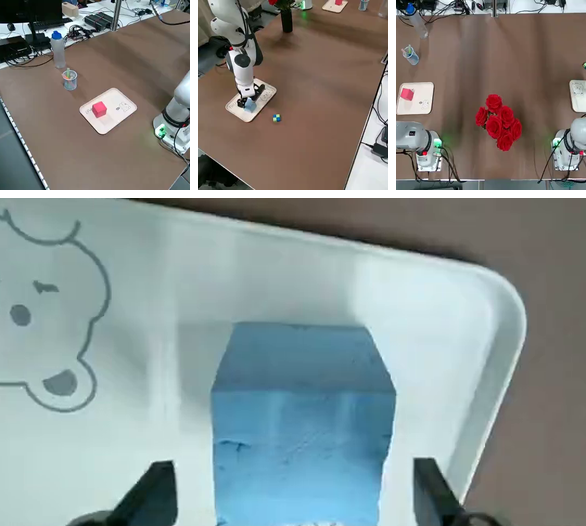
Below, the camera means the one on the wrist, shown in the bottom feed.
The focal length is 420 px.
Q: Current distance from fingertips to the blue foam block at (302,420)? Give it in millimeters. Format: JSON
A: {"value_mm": 17}
